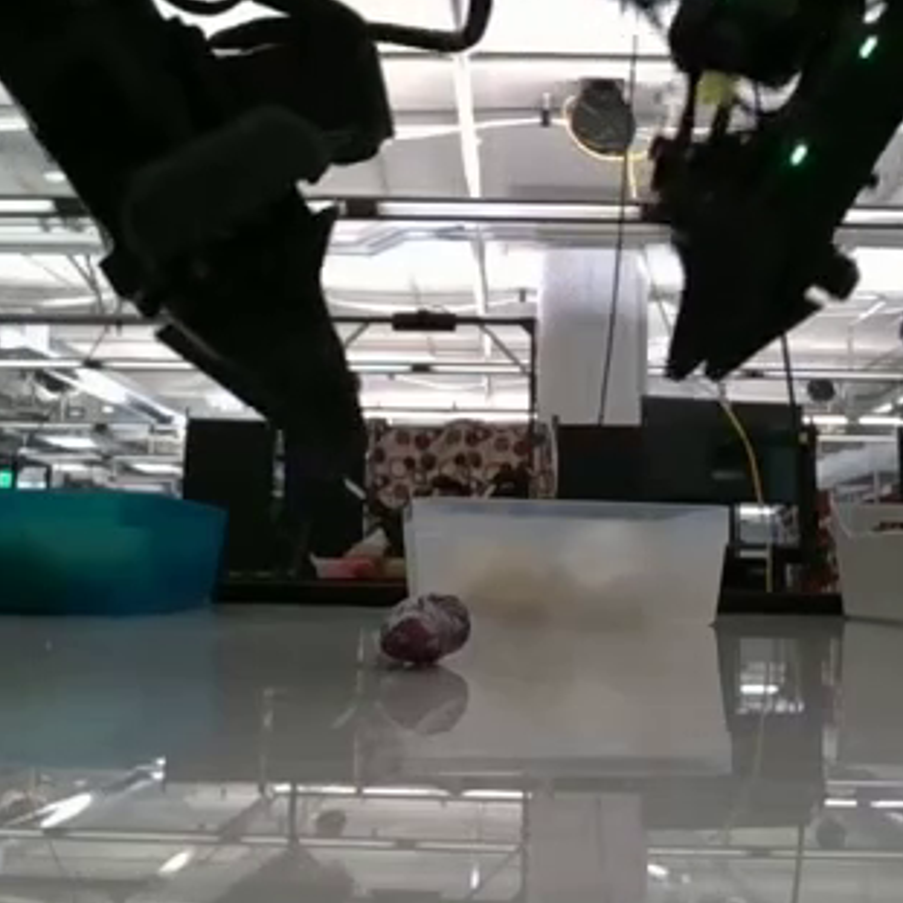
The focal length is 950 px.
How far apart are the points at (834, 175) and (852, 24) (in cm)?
7.2
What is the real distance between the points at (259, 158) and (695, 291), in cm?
32.3
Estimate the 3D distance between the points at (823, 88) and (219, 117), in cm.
35.4
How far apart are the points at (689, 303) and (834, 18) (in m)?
0.160
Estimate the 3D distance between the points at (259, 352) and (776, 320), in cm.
36.9
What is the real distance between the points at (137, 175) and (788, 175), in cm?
36.6
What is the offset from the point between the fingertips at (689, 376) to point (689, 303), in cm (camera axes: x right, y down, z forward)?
-1.0, -3.6, -4.5
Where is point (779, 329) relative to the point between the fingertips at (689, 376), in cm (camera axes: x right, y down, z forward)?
5.3, -2.7, -0.3
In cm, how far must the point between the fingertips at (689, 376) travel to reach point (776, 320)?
6.1
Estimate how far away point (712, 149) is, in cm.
51.2
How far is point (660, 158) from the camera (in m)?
0.521
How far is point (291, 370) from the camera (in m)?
0.294
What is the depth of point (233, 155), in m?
0.242
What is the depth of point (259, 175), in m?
0.244
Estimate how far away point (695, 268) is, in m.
0.508
